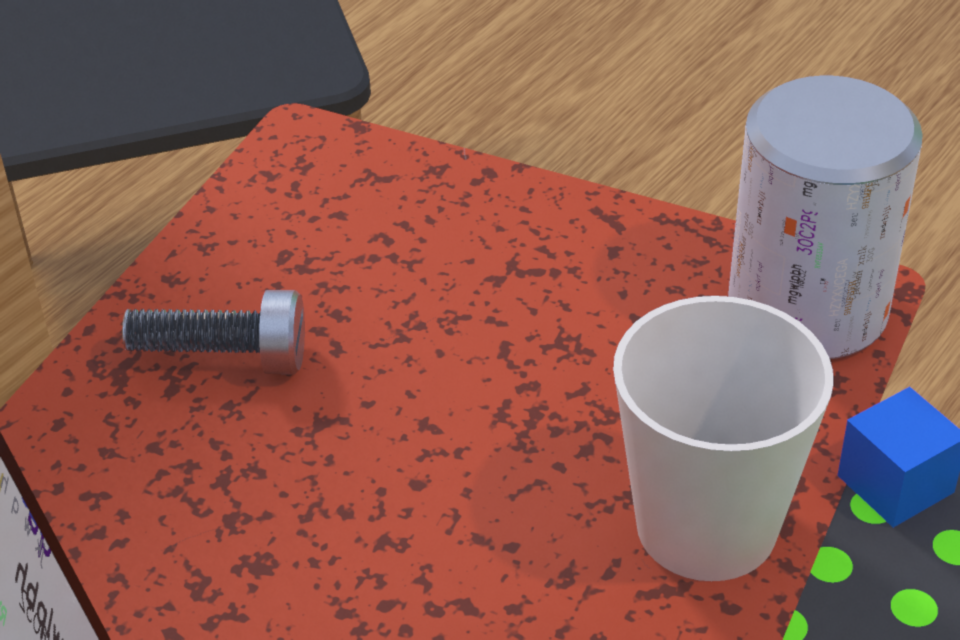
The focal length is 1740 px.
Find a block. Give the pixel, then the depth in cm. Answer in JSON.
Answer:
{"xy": [900, 456], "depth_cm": 69.9}

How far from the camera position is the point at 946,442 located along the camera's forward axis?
2.311 feet

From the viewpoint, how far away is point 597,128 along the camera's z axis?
2.46m

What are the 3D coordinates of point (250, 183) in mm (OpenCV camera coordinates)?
(-118, -70, 891)

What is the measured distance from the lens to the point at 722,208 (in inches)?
91.46

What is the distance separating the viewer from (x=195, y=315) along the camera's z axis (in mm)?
779

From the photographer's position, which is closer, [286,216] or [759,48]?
[286,216]

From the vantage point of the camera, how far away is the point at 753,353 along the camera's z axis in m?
0.69

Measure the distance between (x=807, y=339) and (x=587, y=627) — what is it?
0.14 m

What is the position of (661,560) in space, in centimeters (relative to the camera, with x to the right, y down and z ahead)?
(7.3, 9.7, 70.2)

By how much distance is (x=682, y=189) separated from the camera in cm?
235.4

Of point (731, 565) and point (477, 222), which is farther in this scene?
point (477, 222)

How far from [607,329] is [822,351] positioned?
16.0cm

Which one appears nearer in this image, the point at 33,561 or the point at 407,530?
the point at 33,561

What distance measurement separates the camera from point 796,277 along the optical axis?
0.75m

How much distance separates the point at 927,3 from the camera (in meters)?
2.67

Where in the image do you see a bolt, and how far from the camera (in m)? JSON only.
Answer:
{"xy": [226, 331], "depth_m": 0.776}

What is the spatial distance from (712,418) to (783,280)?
79mm

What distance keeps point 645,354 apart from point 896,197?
0.442 ft
